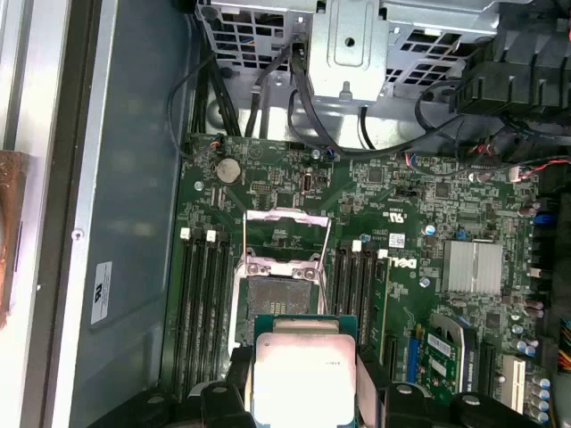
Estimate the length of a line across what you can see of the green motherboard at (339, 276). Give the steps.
Real size: about 30.0 cm
Opposite edges: (171, 265), (528, 289)
Size in pixels = sqrt((528 - 171)^2 + (289 - 265)^2) = 358 px
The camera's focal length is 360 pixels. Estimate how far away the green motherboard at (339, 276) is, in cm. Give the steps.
Depth = focal length * real size / size in pixels = 360 * 30.0 / 358 = 30.2 cm
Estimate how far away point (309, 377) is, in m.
0.146
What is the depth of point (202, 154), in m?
0.295
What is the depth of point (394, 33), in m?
0.232
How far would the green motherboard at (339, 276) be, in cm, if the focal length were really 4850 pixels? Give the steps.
Depth = focal length * real size / size in pixels = 4850 * 30.0 / 358 = 406.4 cm
